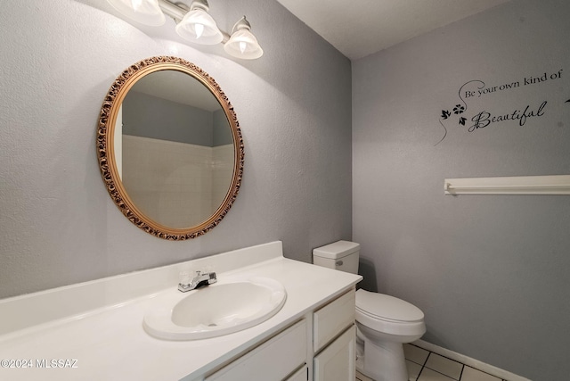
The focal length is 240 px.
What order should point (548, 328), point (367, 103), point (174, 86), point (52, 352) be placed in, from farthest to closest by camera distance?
point (367, 103), point (548, 328), point (174, 86), point (52, 352)

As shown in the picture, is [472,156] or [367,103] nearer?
[472,156]

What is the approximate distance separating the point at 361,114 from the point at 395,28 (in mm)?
663

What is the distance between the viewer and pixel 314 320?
928 millimetres

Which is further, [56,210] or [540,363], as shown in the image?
[540,363]

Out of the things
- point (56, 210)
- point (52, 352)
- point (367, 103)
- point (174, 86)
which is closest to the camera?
point (52, 352)

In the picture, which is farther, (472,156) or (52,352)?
(472,156)

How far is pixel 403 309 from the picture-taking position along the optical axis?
1.52 metres

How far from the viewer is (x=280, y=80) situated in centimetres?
153

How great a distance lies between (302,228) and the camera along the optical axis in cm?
169

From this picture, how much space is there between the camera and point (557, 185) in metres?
1.36

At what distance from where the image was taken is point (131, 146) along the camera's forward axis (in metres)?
0.94

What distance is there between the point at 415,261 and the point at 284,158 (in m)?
1.32

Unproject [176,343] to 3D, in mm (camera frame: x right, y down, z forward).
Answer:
(-304, 428, 673)

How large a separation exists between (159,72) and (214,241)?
80 cm

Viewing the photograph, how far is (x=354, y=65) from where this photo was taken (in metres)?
2.22

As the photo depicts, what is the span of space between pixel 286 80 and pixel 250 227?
0.97 meters

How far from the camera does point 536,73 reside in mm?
1437

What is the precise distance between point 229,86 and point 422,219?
167cm

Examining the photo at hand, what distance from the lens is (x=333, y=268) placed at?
5.49 feet

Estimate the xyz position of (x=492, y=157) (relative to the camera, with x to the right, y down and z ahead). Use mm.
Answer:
(1367, -217, 1573)

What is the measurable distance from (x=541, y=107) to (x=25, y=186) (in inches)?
97.5

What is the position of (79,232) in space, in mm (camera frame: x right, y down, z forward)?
(-714, 146, 833)
